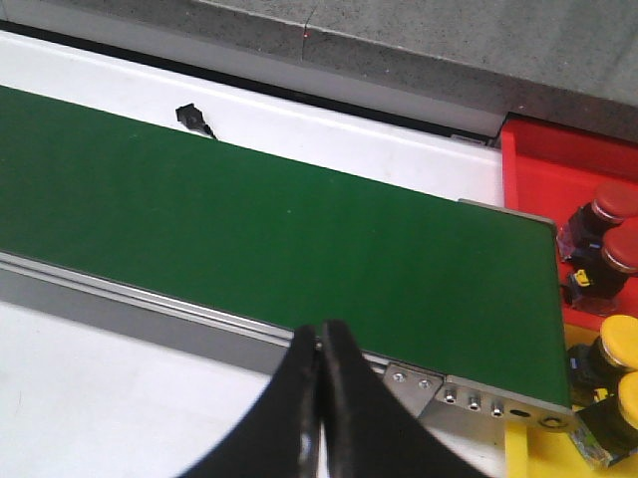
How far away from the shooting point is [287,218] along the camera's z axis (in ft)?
1.156

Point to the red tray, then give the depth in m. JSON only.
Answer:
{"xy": [558, 149], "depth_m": 0.522}

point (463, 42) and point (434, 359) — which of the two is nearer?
point (434, 359)

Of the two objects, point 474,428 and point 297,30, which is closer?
point 474,428

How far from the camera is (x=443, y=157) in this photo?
526mm

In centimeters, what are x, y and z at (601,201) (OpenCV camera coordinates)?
(23.0, -2.1, 39.9)

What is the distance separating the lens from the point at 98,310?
0.332m

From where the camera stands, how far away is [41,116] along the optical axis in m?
0.394

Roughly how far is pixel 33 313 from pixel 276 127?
0.289m

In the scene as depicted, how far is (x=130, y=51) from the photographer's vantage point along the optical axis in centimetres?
57.2

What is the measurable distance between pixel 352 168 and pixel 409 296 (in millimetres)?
207

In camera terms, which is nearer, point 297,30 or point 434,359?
point 434,359

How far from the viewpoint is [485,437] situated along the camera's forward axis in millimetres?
339

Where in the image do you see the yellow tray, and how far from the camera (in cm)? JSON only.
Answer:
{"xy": [528, 454], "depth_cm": 33.5}

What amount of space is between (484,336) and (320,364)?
0.245 meters

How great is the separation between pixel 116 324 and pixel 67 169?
118mm

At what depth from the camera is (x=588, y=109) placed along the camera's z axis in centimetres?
47.3

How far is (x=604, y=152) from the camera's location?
0.512 m

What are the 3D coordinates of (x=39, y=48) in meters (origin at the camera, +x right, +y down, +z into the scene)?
(-0.318, -0.206, 0.570)
